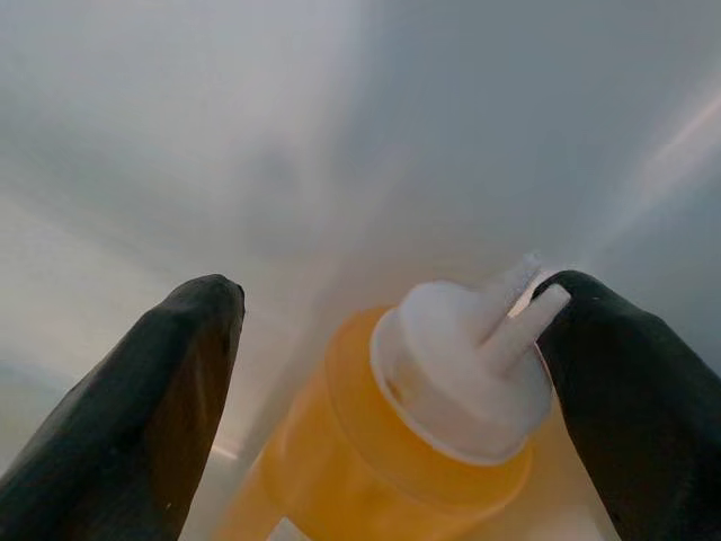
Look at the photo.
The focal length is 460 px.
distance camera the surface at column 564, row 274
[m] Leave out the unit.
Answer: 0.090
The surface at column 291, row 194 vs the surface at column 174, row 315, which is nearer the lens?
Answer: surface at column 174, row 315
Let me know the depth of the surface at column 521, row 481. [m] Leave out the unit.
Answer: 0.079
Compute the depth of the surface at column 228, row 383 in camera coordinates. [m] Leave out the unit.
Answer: 0.084
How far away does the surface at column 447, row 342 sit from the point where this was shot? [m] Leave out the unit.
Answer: 0.076
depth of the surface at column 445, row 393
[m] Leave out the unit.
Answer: 0.072
